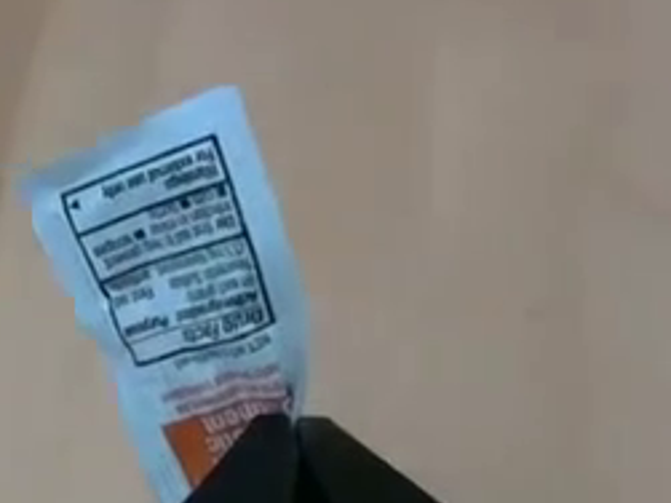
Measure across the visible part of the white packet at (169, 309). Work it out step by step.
True size ≈ 2.8 cm
Opposite edges: (98, 342), (290, 254)
Size in pixels = √((290 − 98)² + (342 − 254)²) = 211 px
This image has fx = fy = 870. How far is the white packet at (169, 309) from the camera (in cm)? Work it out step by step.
Distance = focal length × true size ÷ size in pixels = 870 × 2.8 ÷ 211 = 11.5 cm
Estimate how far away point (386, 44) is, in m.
0.285
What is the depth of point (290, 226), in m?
0.271
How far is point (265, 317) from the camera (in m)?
0.115
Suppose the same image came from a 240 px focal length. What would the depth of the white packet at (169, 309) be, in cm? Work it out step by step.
Distance = focal length × true size ÷ size in pixels = 240 × 2.8 ÷ 211 = 3.2 cm
